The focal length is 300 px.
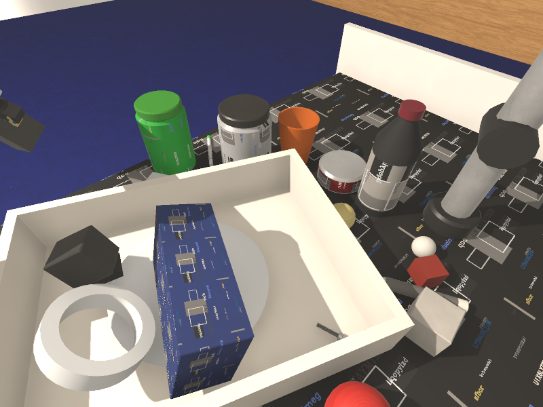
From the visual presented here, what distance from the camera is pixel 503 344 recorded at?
0.363 m

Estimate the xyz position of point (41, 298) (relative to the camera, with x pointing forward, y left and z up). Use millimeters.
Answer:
(386, 291, -121)

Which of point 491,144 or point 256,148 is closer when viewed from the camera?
point 491,144

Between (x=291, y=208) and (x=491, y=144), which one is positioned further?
(x=291, y=208)

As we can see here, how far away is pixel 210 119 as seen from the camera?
6.822ft

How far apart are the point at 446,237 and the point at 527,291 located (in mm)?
116

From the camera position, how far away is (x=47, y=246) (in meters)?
0.437

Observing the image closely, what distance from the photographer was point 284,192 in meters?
0.523

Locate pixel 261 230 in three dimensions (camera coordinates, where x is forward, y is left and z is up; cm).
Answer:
(46.7, 1.5, -4.1)

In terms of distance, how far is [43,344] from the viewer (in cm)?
26.4

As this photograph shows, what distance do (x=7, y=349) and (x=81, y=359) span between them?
0.105m

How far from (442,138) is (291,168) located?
0.377 meters

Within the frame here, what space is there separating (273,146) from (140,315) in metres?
0.395

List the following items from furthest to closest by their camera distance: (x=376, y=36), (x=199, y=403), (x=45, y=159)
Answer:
(x=45, y=159) → (x=376, y=36) → (x=199, y=403)

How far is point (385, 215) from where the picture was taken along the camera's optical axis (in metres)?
0.491

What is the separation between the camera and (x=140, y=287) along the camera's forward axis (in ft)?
1.285

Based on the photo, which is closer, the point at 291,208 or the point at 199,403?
the point at 199,403

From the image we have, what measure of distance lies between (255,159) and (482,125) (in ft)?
0.988

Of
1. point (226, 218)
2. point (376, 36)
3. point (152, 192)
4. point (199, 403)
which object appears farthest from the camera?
point (376, 36)

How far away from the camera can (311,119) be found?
1.794 ft

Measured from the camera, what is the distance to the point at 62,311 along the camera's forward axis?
29.5 cm

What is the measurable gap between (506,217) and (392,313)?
0.335 meters

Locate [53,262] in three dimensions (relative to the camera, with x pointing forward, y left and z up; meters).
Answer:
(0.308, 0.221, -0.059)
